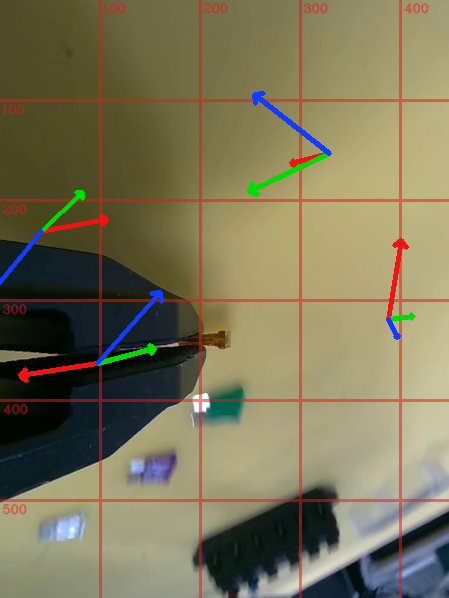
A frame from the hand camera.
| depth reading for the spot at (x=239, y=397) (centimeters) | 15.2 |
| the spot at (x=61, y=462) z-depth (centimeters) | 5.9 |
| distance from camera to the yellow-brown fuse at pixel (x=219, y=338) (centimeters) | 11.2 |
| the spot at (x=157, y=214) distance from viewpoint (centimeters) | 8.9 |
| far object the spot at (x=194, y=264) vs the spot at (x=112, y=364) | spot at (x=194, y=264) |
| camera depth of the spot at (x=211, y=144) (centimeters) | 8.4 |
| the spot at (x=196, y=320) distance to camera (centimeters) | 9.2 |
